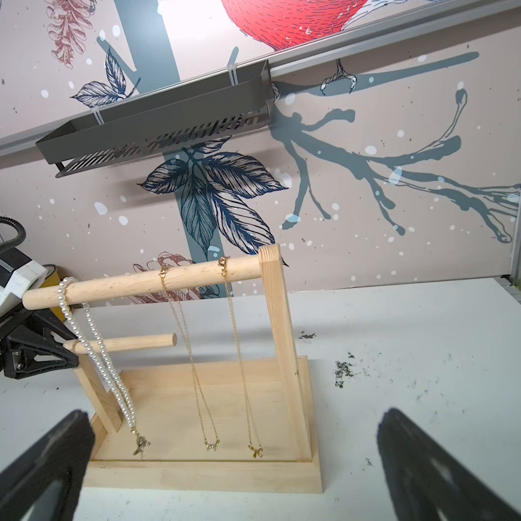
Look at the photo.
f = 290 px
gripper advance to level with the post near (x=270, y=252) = 140 millimetres
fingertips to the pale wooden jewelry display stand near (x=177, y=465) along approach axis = 136 millimetres
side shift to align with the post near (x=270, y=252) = Right: 25 millimetres
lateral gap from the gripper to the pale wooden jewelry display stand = Left: 67 millimetres
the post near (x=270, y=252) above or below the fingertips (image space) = Above
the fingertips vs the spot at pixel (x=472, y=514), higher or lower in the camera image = Higher
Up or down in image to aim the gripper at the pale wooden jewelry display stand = Down
